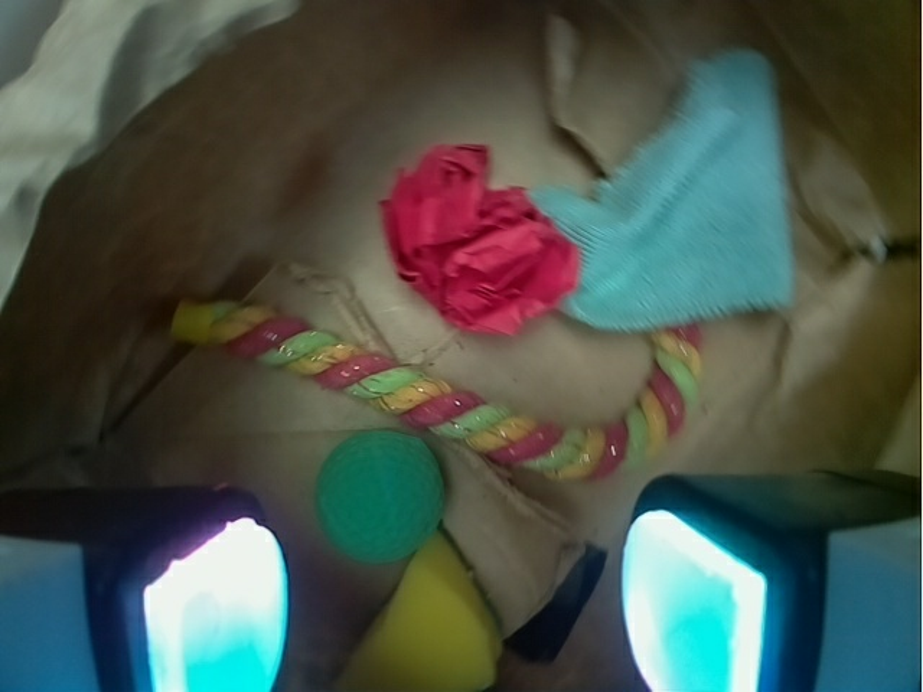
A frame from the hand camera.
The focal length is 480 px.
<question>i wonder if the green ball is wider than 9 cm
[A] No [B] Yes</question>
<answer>[A]</answer>
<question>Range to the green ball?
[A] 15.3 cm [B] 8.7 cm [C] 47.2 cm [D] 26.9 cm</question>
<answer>[A]</answer>
